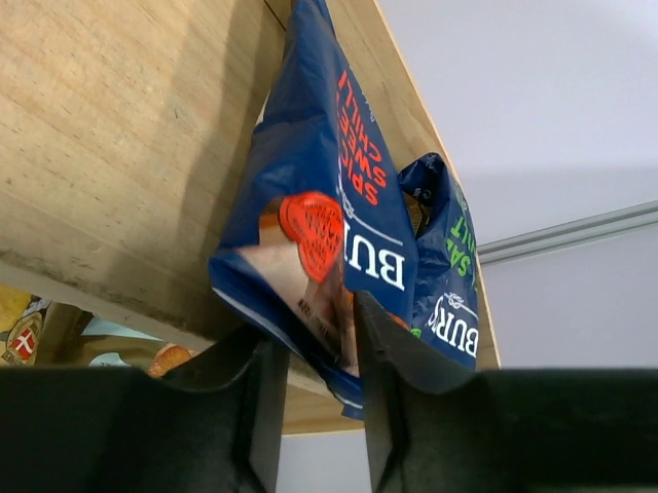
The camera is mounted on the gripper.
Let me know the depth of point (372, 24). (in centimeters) Approx. 23.0 centimeters.
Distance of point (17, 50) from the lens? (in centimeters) Approx. 9.3 centimeters.
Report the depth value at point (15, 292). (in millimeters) Approx. 207 millimeters.
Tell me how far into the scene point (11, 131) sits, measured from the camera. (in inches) Approx. 3.4 inches.
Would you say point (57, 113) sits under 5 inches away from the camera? Yes.
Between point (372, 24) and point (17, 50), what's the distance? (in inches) Approx. 7.4 inches.
